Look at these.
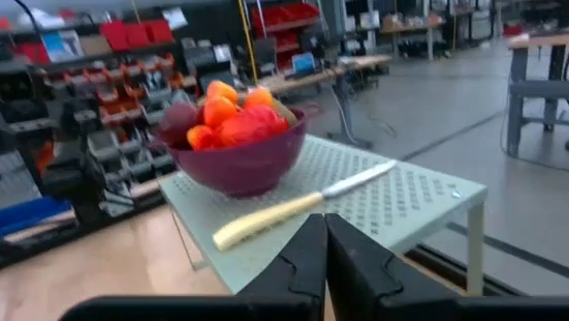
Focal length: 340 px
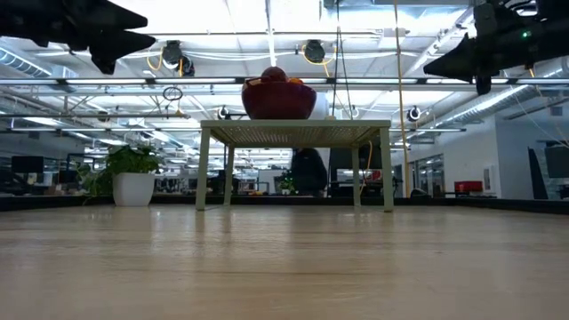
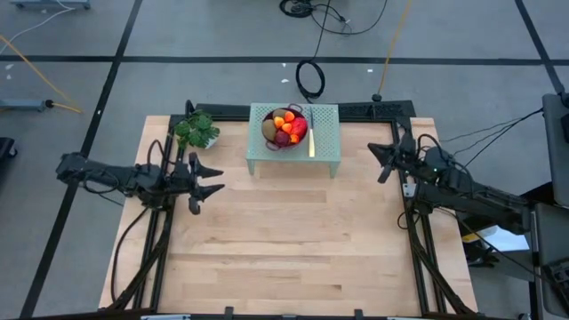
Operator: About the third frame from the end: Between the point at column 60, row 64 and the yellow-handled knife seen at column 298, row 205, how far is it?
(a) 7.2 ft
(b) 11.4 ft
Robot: a
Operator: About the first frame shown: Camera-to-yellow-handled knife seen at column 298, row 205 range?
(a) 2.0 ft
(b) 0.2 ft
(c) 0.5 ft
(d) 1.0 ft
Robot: d
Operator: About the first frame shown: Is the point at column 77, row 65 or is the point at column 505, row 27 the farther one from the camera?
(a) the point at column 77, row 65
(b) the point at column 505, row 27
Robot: b
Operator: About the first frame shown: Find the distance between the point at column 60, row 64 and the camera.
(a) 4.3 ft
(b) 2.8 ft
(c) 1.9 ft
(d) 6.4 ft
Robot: d
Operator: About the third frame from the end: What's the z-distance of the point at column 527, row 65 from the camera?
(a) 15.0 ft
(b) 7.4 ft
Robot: b
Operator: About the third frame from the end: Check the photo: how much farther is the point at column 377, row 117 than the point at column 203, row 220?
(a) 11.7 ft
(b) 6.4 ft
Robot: a
